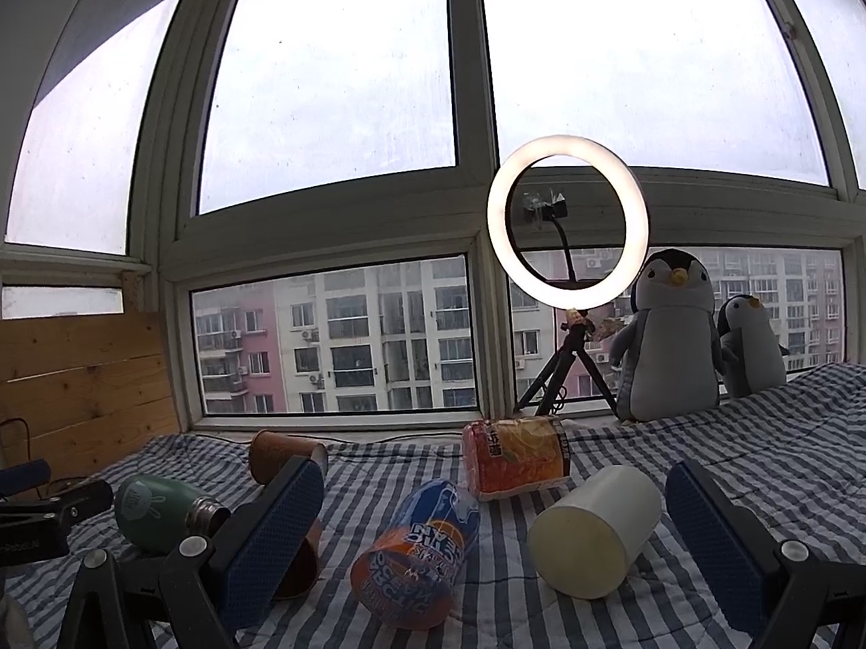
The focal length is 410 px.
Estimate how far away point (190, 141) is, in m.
0.66
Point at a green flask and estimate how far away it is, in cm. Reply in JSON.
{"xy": [159, 520], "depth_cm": 23.7}
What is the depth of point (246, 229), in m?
0.67
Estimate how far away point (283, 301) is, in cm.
74.8
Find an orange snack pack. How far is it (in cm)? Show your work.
Location: (510, 457)
Edges: (511, 419), (522, 491)
Size in pixels = sqrt((522 - 511)^2 + (491 - 419)^2) = 73 px
True size ≈ 7.4 cm
Depth = focal length * true size / size in pixels = 410 * 7.4 / 73 = 41.6 cm
